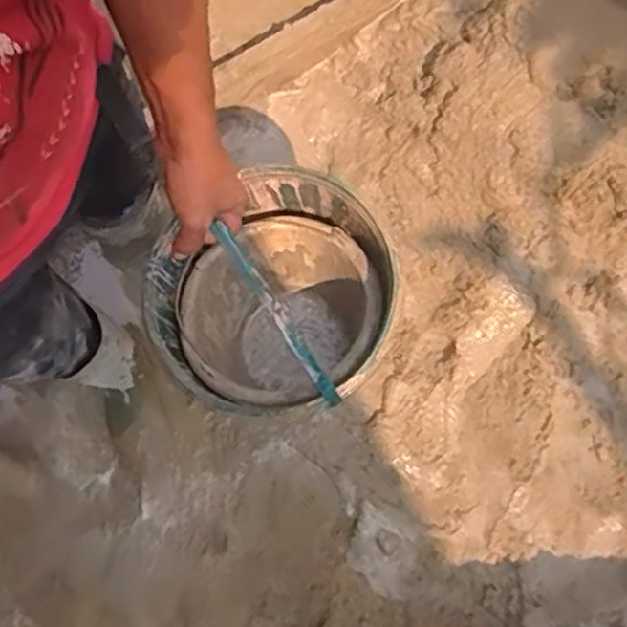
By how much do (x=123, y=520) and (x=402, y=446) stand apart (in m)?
0.530

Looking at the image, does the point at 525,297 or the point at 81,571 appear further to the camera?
the point at 525,297

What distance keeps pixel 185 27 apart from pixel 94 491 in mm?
999

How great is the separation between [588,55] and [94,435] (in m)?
1.143

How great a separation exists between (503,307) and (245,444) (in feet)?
1.801

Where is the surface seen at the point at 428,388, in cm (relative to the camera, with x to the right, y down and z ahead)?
(21.7, 14.2, 138.9)

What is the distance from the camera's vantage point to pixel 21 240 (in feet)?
1.542

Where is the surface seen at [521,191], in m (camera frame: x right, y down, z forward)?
(0.377, -0.224, 1.324)

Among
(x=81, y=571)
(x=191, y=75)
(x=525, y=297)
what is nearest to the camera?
(x=191, y=75)

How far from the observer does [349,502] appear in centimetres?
131.6

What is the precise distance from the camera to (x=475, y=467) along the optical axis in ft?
4.514

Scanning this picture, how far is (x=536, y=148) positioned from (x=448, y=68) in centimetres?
22.6

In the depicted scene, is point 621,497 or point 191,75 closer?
point 191,75

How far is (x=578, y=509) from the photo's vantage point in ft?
4.492

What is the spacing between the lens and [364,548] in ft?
4.261

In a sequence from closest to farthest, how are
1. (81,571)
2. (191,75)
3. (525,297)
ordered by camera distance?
(191,75) → (81,571) → (525,297)

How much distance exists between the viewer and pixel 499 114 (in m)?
1.325

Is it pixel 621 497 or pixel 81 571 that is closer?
pixel 81 571

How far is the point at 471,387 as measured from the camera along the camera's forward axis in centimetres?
139.7

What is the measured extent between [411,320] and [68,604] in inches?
31.58

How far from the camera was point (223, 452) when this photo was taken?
4.322 ft

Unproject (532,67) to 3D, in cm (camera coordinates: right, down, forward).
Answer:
(39.6, -44.8, 131.0)

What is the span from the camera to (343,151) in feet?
4.719
